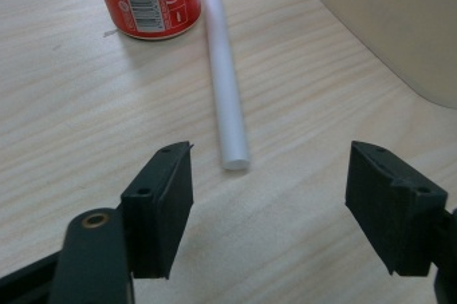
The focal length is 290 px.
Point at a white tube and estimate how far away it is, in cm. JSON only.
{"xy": [227, 94], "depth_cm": 15.1}
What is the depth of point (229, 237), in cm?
11.9
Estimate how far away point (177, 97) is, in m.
0.156
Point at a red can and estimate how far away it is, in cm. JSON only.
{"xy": [156, 8], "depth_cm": 15.6}
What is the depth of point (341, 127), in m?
0.151
